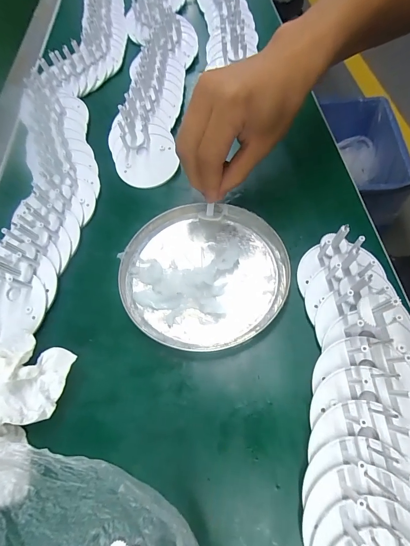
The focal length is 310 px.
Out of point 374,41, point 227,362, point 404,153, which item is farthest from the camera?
point 404,153

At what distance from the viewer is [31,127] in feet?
1.018

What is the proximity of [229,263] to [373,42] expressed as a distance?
238 mm

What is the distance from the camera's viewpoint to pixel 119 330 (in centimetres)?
22.9

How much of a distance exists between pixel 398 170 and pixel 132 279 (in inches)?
41.24

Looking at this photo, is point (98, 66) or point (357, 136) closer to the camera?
point (98, 66)

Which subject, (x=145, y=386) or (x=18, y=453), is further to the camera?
(x=145, y=386)

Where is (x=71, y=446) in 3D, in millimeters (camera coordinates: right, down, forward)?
(-82, 106, 190)

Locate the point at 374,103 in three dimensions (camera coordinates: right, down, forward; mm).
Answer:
(586, -589, 1076)

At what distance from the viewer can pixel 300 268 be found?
0.781 ft

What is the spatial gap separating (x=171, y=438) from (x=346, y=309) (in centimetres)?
14.2

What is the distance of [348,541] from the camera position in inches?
5.89

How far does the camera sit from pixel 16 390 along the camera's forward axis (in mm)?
184

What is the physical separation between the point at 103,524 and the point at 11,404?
3.23 inches

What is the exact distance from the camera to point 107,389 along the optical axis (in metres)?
0.208

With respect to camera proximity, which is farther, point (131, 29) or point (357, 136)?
point (357, 136)

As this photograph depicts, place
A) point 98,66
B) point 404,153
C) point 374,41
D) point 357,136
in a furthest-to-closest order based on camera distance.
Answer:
point 357,136 → point 404,153 → point 98,66 → point 374,41

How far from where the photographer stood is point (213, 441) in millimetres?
191

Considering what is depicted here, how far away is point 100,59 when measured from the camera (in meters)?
0.396

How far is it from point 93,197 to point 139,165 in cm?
5.6

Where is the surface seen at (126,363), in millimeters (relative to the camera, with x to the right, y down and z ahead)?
(-55, 63, 217)

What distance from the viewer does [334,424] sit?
7.03 inches

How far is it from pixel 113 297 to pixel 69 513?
13.4 cm
